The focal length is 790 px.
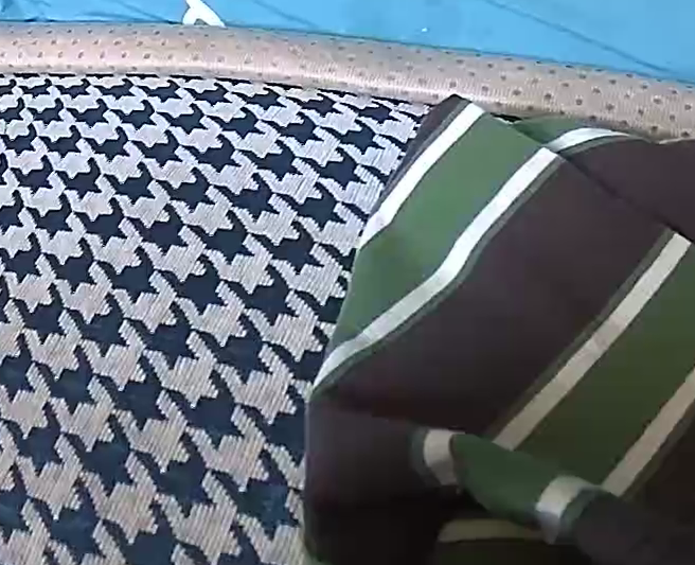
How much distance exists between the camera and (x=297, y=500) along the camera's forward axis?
0.206 meters

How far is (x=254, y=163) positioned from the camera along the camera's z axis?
0.998ft

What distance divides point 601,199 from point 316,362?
0.331ft

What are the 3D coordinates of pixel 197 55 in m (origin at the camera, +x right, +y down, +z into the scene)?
(-0.071, -0.106, 0.354)

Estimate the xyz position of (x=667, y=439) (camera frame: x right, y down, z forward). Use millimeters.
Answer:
(86, 41, 198)

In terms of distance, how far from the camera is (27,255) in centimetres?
28.1

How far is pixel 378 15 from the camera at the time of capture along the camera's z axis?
0.354 metres

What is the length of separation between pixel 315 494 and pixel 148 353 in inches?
3.47

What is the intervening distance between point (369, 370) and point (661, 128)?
0.583 feet

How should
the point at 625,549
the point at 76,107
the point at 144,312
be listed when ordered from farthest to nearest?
the point at 76,107 > the point at 144,312 > the point at 625,549

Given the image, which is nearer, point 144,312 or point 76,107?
point 144,312

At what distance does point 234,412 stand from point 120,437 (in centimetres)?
3.5

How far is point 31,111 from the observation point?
35.4cm

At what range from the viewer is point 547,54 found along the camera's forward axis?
13.28 inches

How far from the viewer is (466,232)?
0.793 ft

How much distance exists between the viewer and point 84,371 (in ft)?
0.796

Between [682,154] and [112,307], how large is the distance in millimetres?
193

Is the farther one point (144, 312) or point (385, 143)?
point (385, 143)

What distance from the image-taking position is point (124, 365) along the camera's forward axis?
24.1 cm

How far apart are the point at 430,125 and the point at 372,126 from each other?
2.24 inches

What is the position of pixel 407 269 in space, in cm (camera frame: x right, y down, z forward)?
(1.8, -0.4, 24.0)

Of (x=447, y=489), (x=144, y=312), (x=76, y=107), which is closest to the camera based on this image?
(x=447, y=489)

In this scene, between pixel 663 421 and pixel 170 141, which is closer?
pixel 663 421
